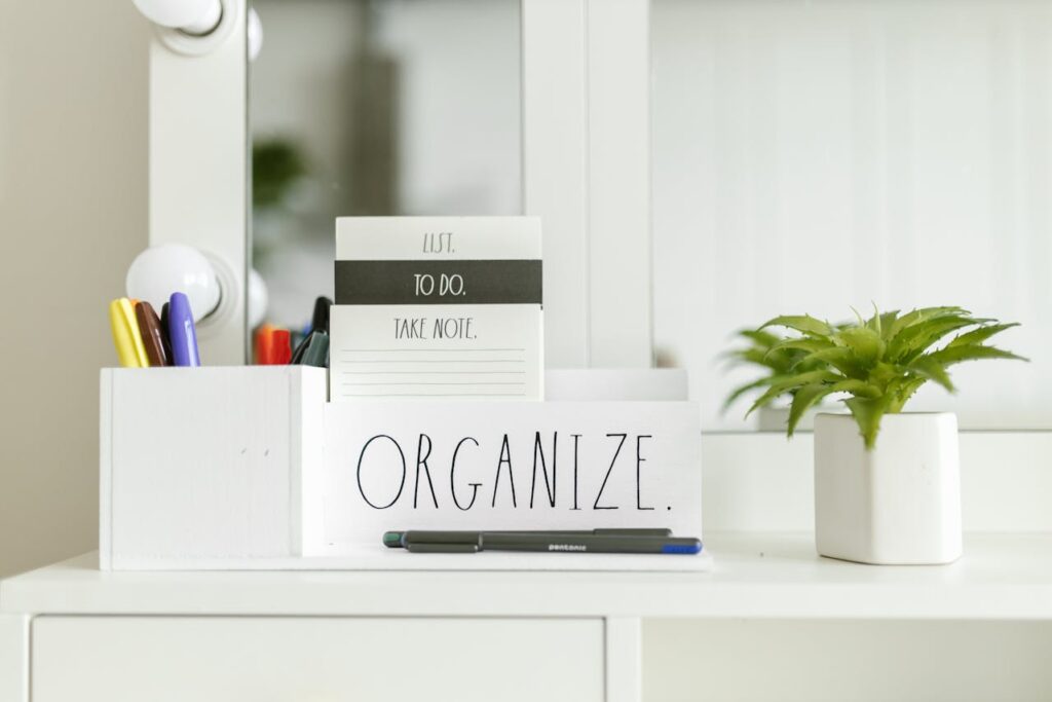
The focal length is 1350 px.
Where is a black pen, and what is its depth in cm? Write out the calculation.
Location: (549, 542)
Edges: (384, 542), (700, 542)
Apparent span = 700 - 384 = 316 px
Physical span ≈ 14.2 cm
Depth = focal length · physical span / apparent span = 1350 · 14.2 / 316 = 60.7 cm
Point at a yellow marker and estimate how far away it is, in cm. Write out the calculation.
Location: (126, 335)
Edges: (117, 300), (136, 367)
Apparent span = √((136 - 117)² + (367 - 300)²) = 70 px
Physical span ≈ 3.2 cm
Depth = focal length · physical span / apparent span = 1350 · 3.2 / 70 = 61.7 cm
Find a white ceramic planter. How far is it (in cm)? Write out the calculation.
Location: (888, 489)
Edges: (815, 448), (960, 530)
Apparent span = √((960 - 815)² + (530 - 448)²) = 167 px
Physical span ≈ 7.8 cm
Depth = focal length · physical span / apparent span = 1350 · 7.8 / 167 = 63.1 cm
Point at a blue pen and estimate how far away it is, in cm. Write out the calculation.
Location: (182, 332)
Edges: (176, 293), (187, 365)
Apparent span = √((187 - 176)² + (365 - 293)²) = 73 px
Physical span ≈ 3.4 cm
Depth = focal length · physical span / apparent span = 1350 · 3.4 / 73 = 62.9 cm
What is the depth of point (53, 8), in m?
0.844
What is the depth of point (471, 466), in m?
0.647
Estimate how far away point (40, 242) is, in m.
0.840
